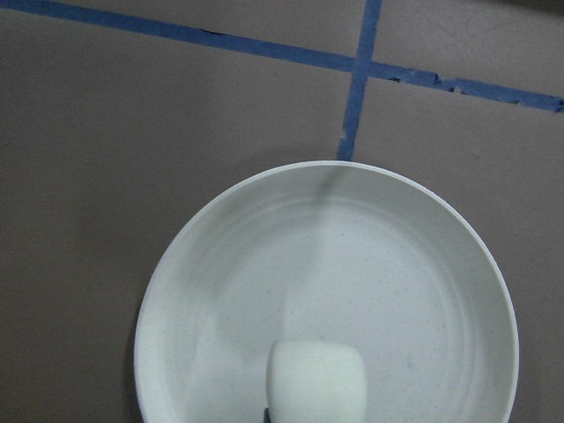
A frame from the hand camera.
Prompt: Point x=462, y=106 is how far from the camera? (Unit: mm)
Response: 255 millimetres

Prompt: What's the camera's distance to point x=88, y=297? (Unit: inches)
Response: 9.5 inches

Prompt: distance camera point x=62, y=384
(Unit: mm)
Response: 238 millimetres

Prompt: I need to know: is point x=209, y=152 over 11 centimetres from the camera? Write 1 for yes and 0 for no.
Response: 1

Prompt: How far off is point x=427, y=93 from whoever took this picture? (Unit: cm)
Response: 25.5 centimetres

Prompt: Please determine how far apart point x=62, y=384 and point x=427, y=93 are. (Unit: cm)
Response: 28.0 centimetres

